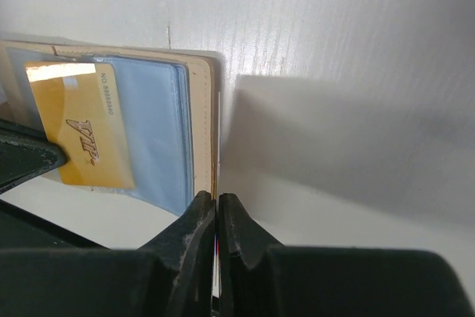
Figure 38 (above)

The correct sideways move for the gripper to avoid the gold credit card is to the right.
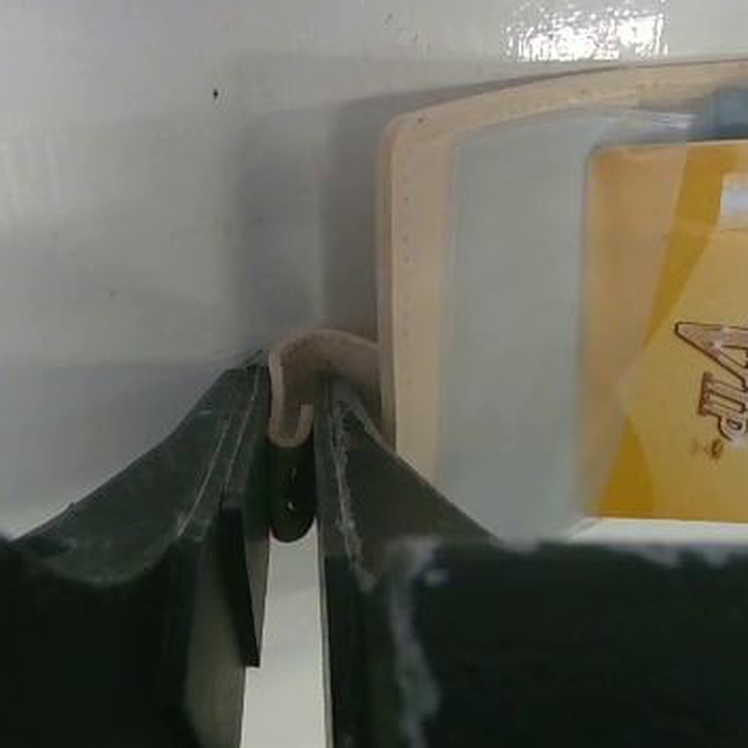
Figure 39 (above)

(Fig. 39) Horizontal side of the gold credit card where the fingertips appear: left
